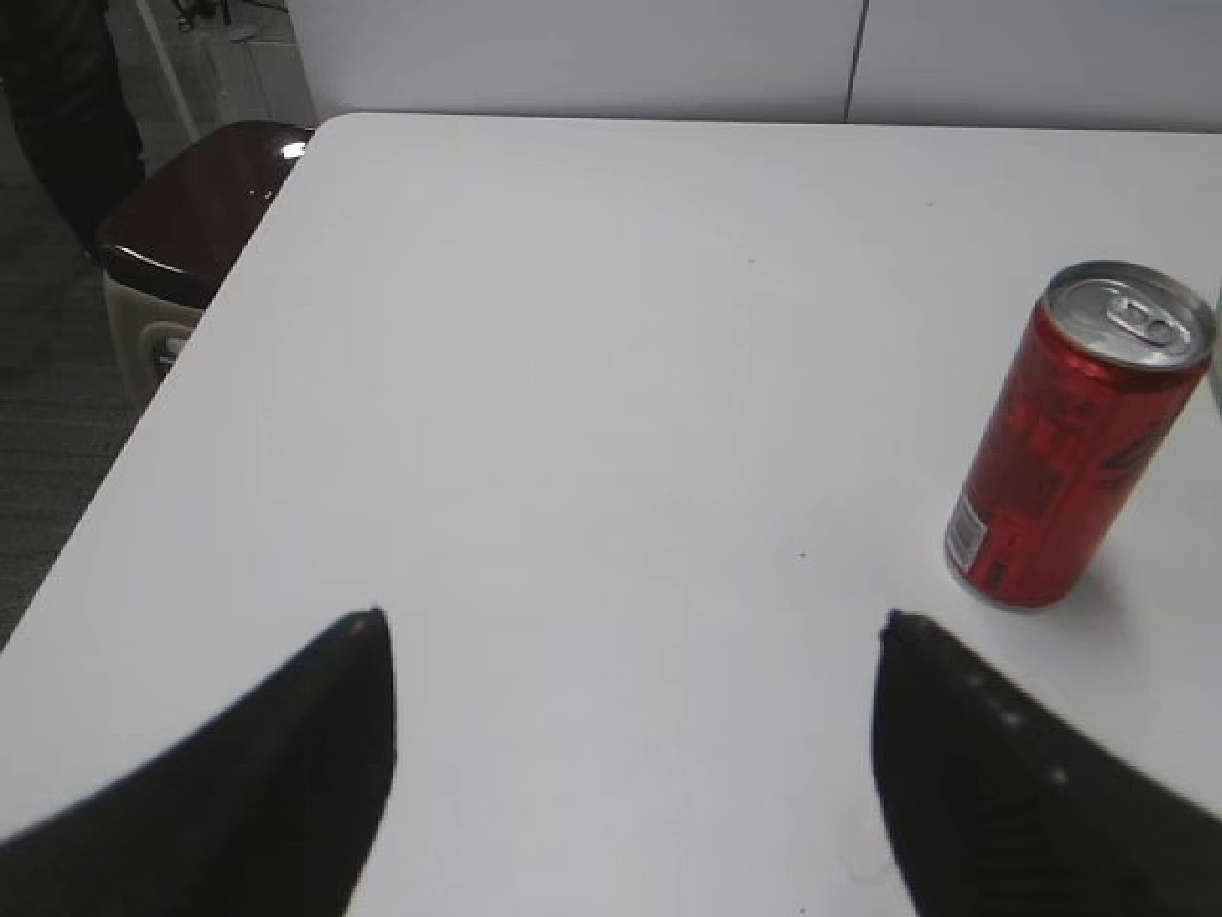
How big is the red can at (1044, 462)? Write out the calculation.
Actual size ≈ 14.2 cm
Endpoints: (969, 585), (1160, 274)
Size in the image = √((1160 - 969)² + (585 - 274)²) = 365 px
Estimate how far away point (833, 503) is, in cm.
43.7
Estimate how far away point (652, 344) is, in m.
0.513
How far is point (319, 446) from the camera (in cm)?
46.3
